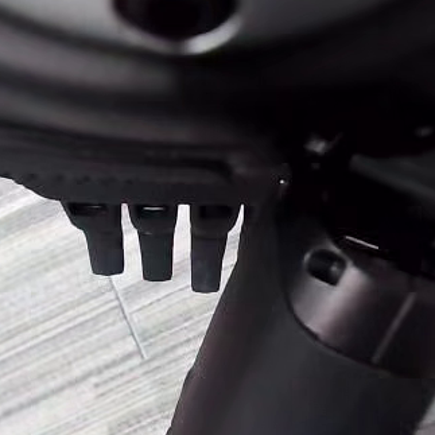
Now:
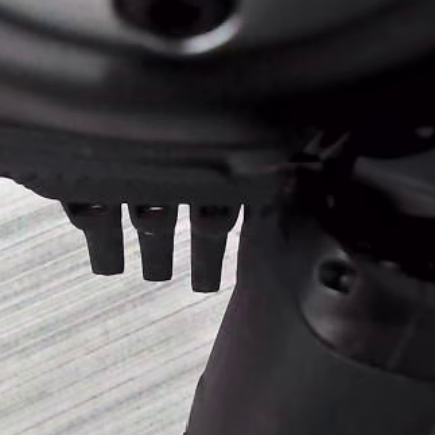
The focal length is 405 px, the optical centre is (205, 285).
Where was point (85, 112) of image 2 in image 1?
on the gripper
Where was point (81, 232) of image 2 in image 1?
moved
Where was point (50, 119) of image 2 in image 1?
on the gripper
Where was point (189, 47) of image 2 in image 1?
on the gripper
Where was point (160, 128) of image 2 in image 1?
on the gripper
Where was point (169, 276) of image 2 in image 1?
on the gripper
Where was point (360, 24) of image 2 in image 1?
on the gripper
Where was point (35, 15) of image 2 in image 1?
on the gripper
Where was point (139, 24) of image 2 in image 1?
on the gripper
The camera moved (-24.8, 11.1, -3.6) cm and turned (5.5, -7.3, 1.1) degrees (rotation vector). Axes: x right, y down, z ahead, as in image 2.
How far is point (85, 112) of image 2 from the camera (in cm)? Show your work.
Same point in image 1: it moves with the camera, so can't triangulate
Depth ≈ 4.8 cm
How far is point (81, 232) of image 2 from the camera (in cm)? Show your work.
Same point in image 1: it moved, so can't triangulate
Depth ≈ 6.1 cm
